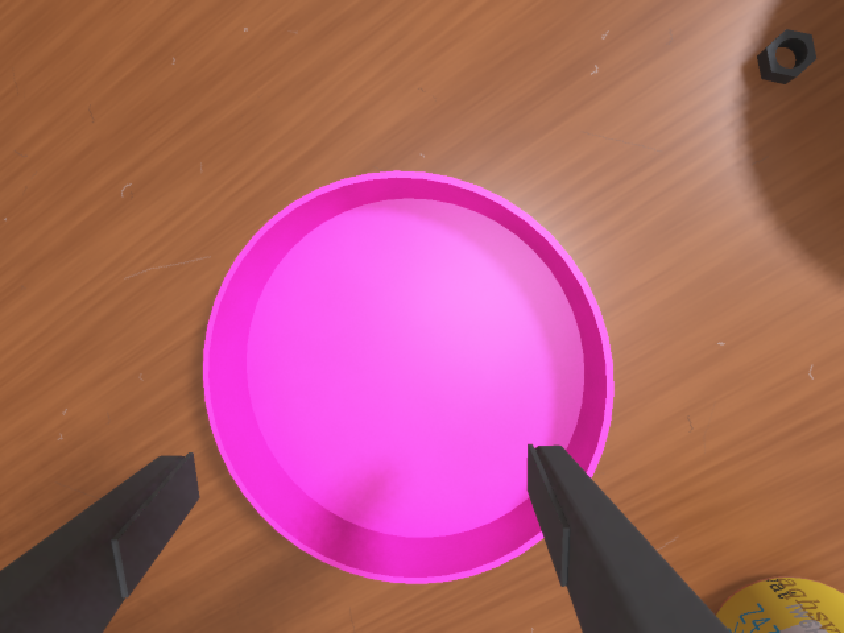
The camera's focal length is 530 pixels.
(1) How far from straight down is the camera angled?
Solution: 10°.
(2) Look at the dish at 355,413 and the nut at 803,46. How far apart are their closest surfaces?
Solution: 0.085 m.
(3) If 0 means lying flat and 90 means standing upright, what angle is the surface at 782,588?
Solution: 90°.
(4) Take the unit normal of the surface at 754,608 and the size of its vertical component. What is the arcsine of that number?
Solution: 0°.
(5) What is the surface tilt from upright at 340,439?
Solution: 90°.
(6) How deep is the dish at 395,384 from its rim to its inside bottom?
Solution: 0.019 m.
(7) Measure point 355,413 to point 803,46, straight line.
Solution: 0.187 m.
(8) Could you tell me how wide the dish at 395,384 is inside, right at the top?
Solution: 0.131 m.
